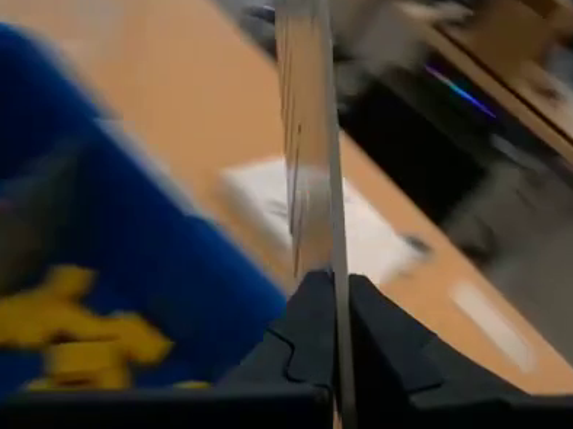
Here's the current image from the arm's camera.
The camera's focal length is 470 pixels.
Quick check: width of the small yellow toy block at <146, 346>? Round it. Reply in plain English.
About 4 centimeters.
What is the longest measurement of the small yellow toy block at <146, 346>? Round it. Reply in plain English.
I'd say 7 centimeters.
